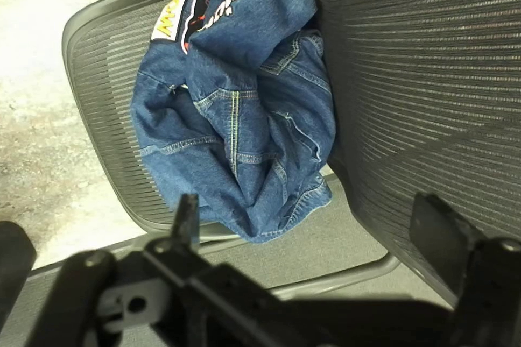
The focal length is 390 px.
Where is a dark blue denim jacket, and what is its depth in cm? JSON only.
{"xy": [232, 112], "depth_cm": 57.4}
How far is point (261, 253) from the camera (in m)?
1.417
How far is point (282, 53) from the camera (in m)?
0.645
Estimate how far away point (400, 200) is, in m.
0.526
